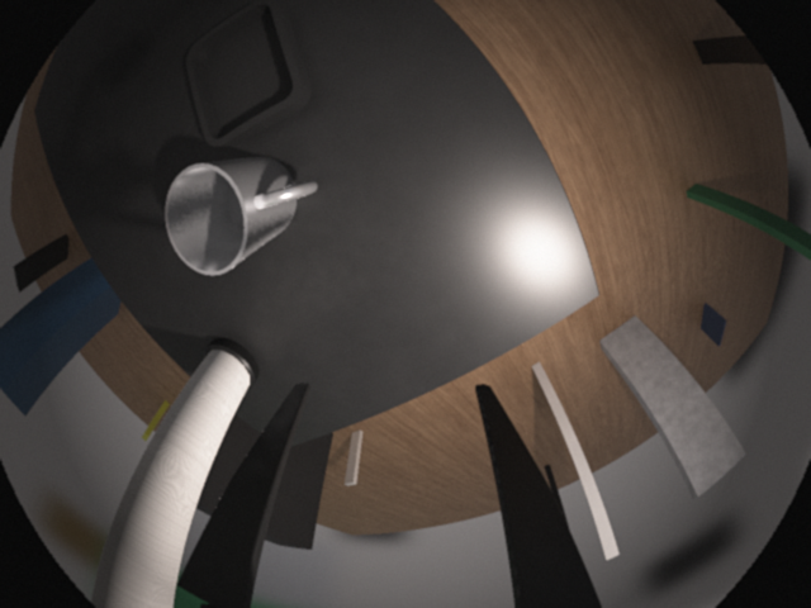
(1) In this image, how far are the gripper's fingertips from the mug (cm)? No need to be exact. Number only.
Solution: 24
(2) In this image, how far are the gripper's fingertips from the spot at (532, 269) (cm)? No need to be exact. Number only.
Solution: 21
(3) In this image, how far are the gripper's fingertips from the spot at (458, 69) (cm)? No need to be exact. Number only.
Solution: 26
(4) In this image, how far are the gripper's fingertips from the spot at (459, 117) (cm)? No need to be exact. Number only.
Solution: 22
